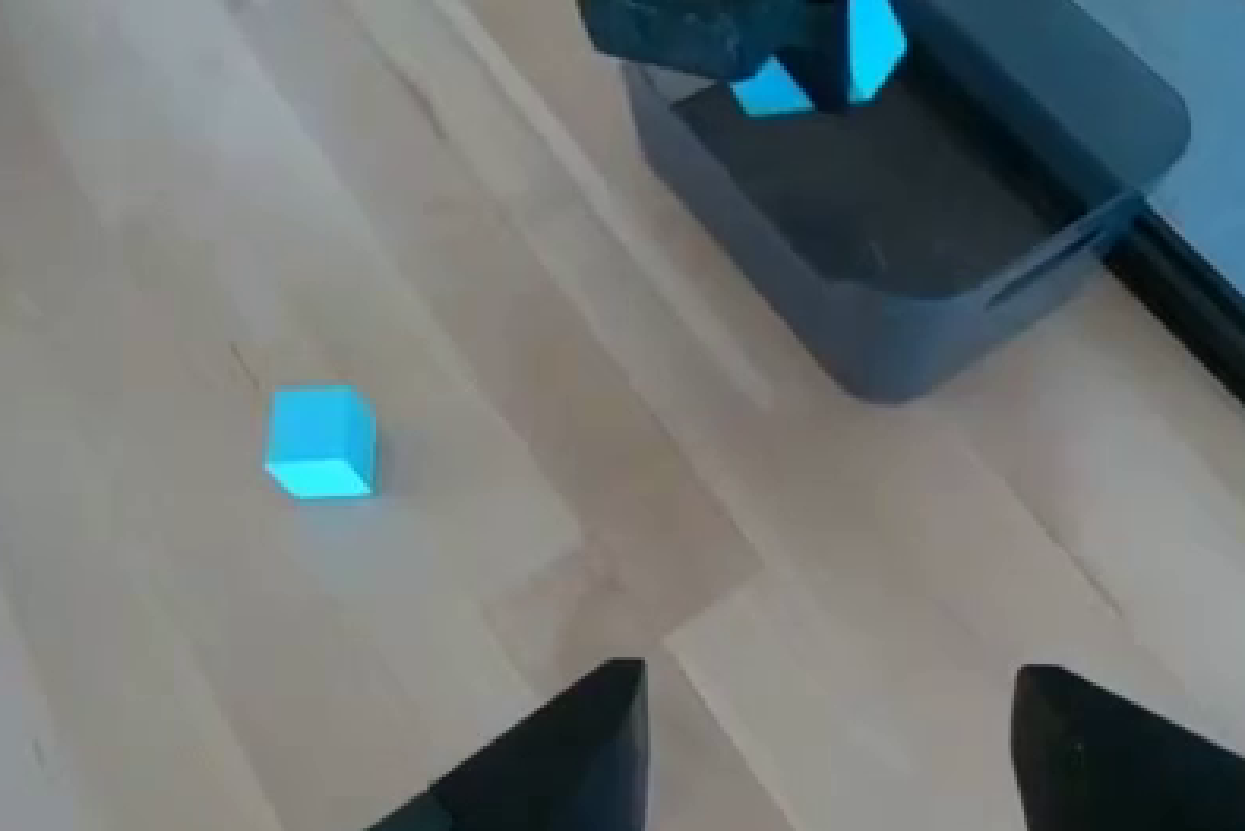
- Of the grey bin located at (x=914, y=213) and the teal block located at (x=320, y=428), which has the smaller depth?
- the teal block
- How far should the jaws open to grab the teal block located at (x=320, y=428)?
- 36mm
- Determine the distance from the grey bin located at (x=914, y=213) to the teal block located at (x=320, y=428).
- 258mm
